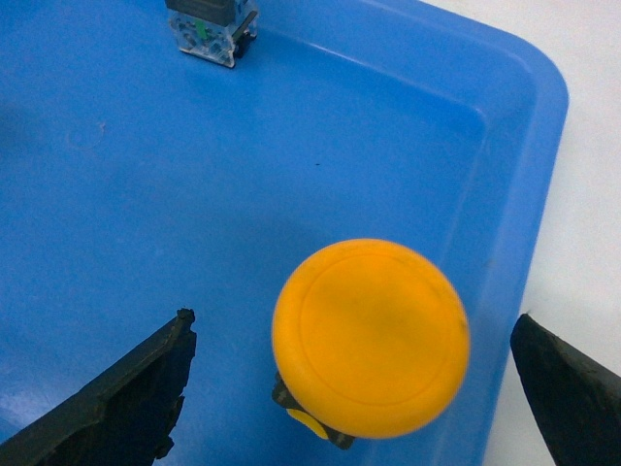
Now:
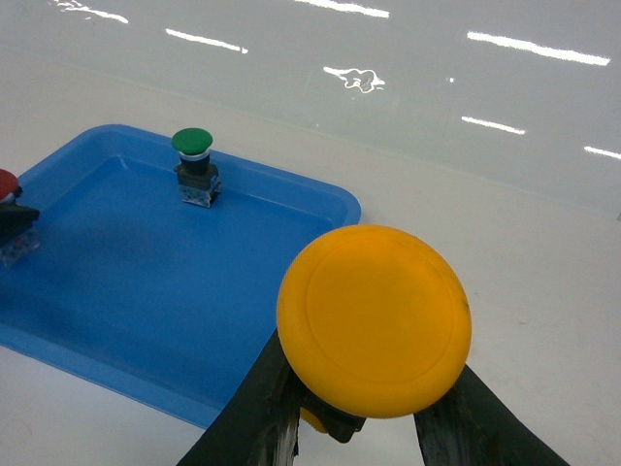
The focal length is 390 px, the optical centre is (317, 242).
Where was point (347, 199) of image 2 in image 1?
[538, 69]
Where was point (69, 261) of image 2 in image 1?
out of view
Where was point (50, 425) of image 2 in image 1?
out of view
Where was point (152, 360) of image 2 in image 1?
hidden
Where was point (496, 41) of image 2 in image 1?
out of view
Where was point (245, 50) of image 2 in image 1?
out of view
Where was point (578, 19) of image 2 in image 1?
out of view
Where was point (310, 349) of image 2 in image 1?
moved
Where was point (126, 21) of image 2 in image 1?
out of view
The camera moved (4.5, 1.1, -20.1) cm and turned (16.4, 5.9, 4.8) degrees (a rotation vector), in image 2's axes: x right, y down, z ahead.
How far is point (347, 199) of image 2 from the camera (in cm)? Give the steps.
Same point in image 1: (538, 69)
Lens distortion: small
With the camera's turn undone = (538, 69) rotated by (-16.4, -5.9, -4.8) degrees = (464, 182)
Disparity in x = 464 - 347 = 117 px
Pixels from centre = 464 - 317 = 147 px
Depth = (focal length * move right - pixels from centre * move ahead) / disparity = (390 * 4.5 - 147 * (-20.1)) / 117 = (1755 - (-2954.7)) / 117 = 4709.7 / 117 = 40.3 cm
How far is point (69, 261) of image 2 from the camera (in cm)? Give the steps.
Same point in image 1: out of view, so can't triangulate
Depth by eye ~ 35.2 cm
